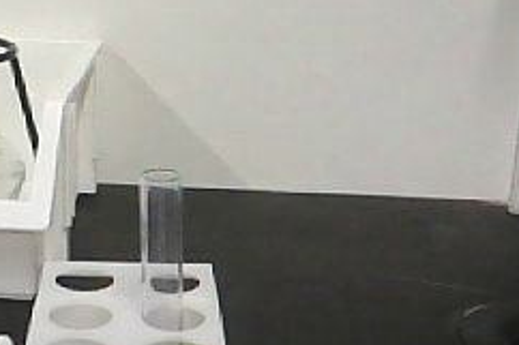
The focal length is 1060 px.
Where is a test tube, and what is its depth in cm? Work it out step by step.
Position in the image: (157, 196)
Edges: (159, 170), (163, 328)
Span in the image = √((163 − 159)² + (328 − 170)²) = 158 px
Actual span ≈ 5.8 cm
Depth = focal length × actual span ÷ span in the image = 1060 × 5.8 ÷ 158 = 38.9 cm
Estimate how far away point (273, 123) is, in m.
0.80
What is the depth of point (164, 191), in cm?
37.3
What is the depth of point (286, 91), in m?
0.79
